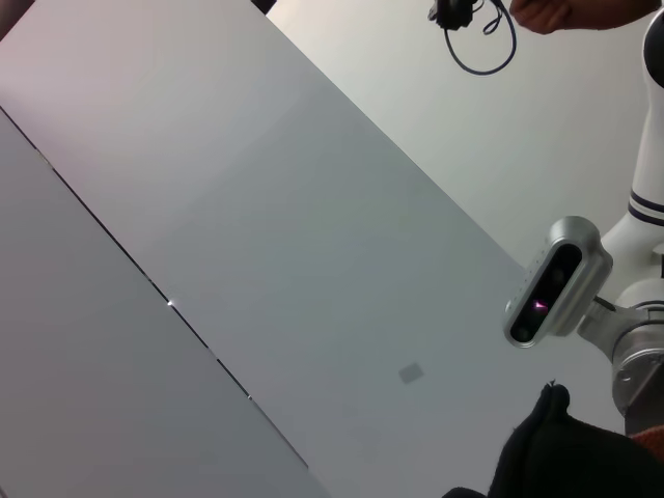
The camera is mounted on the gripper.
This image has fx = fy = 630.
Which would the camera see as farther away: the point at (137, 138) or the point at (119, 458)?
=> the point at (137, 138)
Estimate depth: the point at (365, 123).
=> approx. 884 mm
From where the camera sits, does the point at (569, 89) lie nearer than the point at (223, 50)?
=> no
